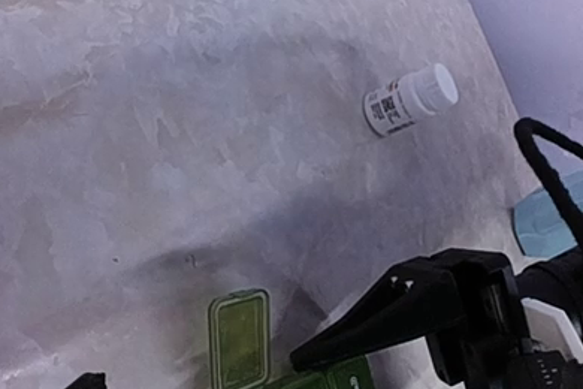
**Can I get the width of the white pill bottle at (411,100), in cm?**
3.0 cm.

**Can you estimate how long the white pill bottle at (411,100) is, in cm?**
6.4 cm.

**Can you tell how far the lid at (236,340) is from the camera, in cm?**
18.7 cm.

